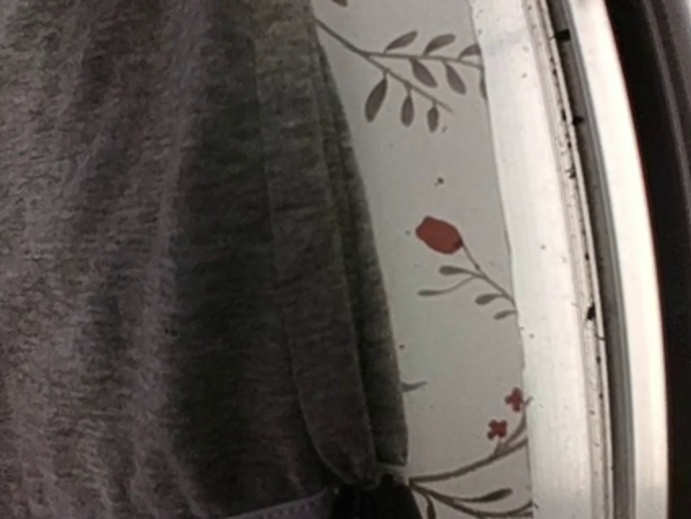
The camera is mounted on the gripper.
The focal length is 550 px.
measured depth of the point at (408, 399): 10.3 centimetres.
depth at the point at (218, 49): 10.1 centimetres.
the point at (46, 103) distance from lens: 11.3 centimetres.
lens-to-point at (72, 412) distance: 11.2 centimetres.
the point at (46, 103) to the point at (218, 49) straight line: 4.7 centimetres.
the point at (15, 241) z distance from camera: 11.5 centimetres.
the point at (587, 143) distance to camera: 11.0 centimetres.
